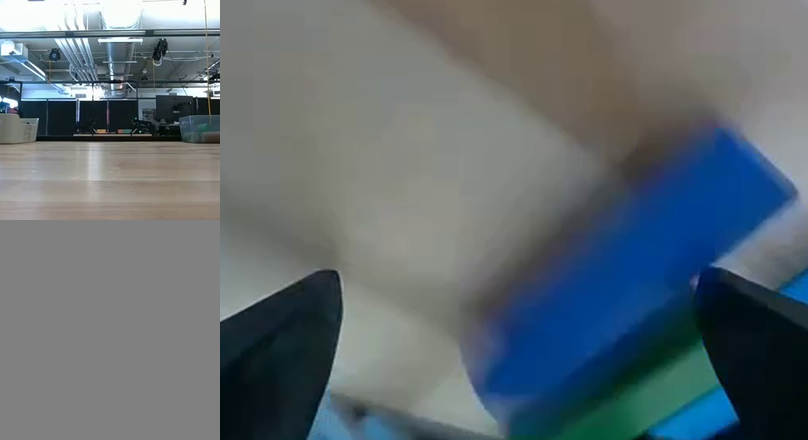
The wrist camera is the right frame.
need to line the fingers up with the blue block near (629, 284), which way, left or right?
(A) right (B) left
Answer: A
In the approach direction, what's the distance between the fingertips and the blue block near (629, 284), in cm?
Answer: 0.8 cm
